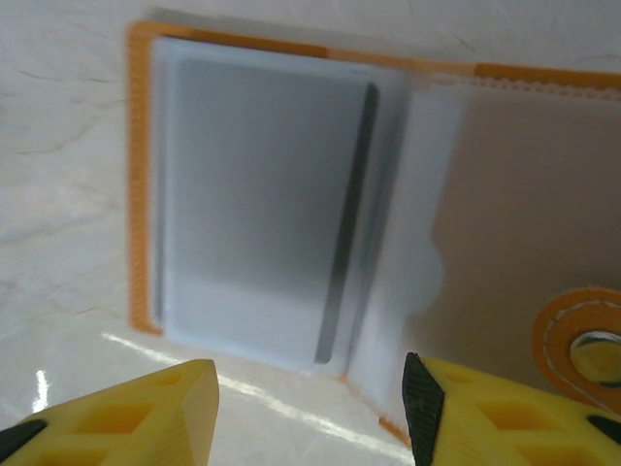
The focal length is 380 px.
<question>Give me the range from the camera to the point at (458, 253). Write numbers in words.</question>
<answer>ninety-nine millimetres</answer>
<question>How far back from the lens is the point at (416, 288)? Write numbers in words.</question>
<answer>one hundred five millimetres</answer>
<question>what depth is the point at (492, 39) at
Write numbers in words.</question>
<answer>ninety-five millimetres</answer>
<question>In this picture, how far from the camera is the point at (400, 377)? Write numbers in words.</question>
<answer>one hundred twelve millimetres</answer>
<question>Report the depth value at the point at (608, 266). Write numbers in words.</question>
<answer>ninety-three millimetres</answer>
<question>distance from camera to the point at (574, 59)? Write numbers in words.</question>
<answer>ninety-two millimetres</answer>
